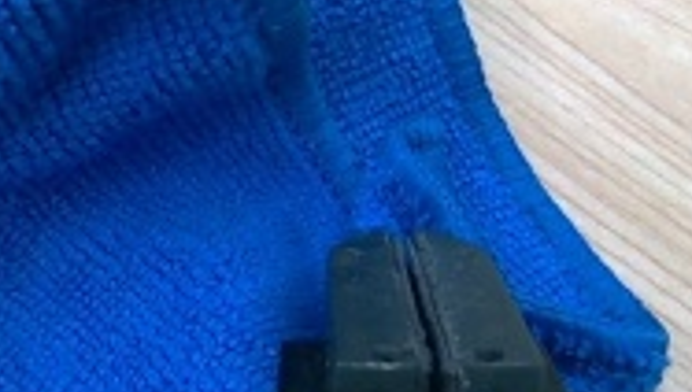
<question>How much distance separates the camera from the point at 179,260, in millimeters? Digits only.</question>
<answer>98</answer>
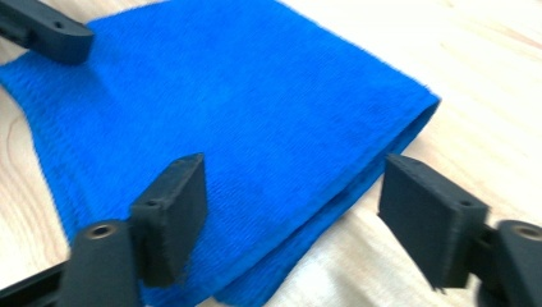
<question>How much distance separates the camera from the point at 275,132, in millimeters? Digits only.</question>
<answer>133</answer>
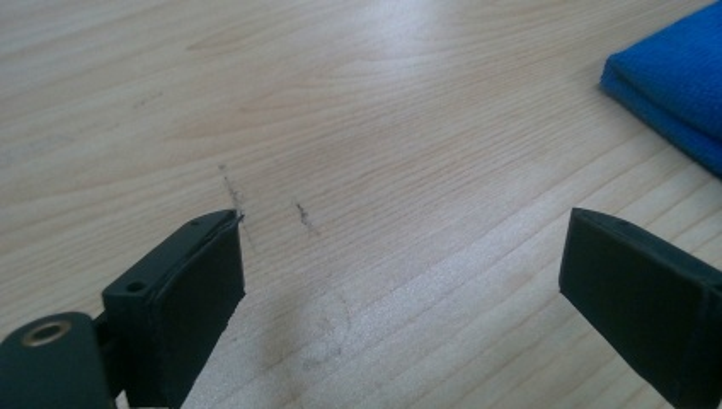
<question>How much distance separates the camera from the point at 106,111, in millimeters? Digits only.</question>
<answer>168</answer>
